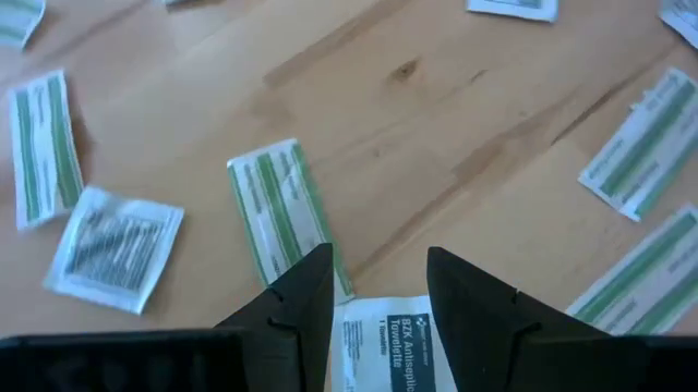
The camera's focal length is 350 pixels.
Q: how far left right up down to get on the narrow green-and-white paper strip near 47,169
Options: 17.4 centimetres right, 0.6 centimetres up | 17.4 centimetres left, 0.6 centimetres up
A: 17.4 centimetres left, 0.6 centimetres up
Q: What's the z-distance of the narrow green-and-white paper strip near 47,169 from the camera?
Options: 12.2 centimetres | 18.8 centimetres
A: 18.8 centimetres
